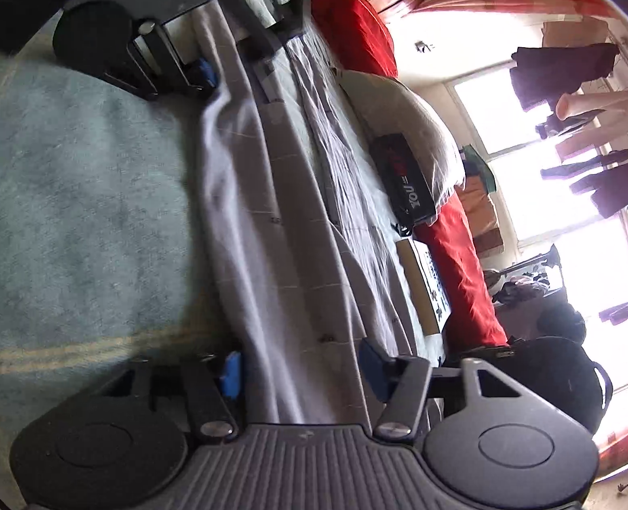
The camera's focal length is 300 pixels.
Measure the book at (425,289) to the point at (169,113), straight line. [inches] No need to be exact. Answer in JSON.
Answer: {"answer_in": 19}
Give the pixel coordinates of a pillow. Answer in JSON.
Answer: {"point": [413, 116]}
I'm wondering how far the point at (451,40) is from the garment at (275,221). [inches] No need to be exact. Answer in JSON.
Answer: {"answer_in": 95}
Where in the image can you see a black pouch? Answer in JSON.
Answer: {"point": [405, 177]}
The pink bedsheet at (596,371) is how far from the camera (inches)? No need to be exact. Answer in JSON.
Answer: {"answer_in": null}
